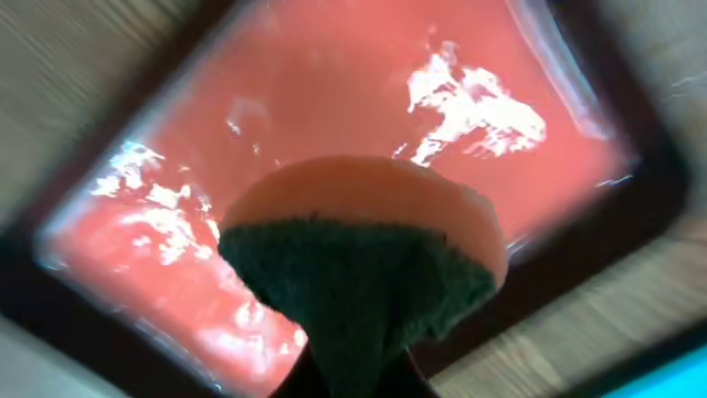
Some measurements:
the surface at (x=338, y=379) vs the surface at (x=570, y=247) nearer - The surface at (x=338, y=379)
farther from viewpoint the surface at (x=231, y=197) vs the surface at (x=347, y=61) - The surface at (x=231, y=197)
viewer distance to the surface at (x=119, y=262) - 19.3 centimetres
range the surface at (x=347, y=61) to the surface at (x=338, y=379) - 12.8 centimetres
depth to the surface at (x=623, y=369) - 23.2 centimetres
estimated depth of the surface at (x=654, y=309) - 21.4 centimetres
